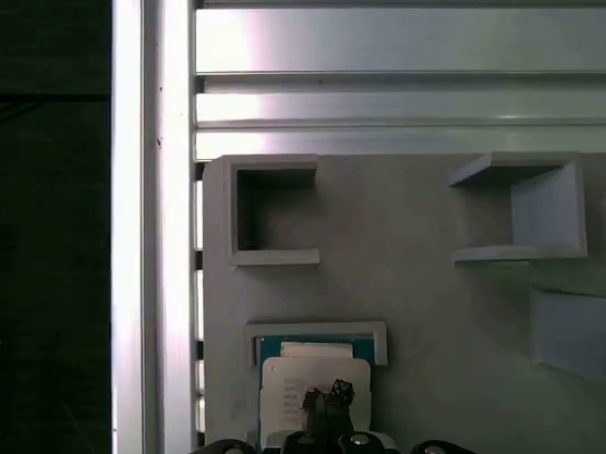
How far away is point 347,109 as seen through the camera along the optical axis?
7.86 inches

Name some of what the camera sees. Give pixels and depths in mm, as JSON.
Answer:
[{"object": "cpu", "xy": [293, 380], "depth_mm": 167}, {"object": "grey holder block", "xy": [440, 322], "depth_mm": 186}]

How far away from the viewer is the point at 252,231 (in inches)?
7.20

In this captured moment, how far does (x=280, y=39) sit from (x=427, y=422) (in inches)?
7.21

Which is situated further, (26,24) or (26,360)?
(26,24)

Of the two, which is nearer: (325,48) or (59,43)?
(325,48)

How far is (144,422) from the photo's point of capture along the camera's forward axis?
0.186 metres

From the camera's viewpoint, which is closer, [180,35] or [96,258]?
[180,35]

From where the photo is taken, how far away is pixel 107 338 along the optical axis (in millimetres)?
1000

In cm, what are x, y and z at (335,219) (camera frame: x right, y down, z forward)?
(1.4, -0.3, 18.9)

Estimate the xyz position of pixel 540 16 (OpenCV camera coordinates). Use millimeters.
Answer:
(111, -98, 205)

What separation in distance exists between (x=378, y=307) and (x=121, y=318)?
0.113 m

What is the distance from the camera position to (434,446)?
108mm

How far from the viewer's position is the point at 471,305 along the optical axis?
0.187 metres

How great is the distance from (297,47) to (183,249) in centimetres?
10.6

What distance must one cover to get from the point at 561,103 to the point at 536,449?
0.156m

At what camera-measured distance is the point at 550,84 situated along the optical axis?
0.670 ft

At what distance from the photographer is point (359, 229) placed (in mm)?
189
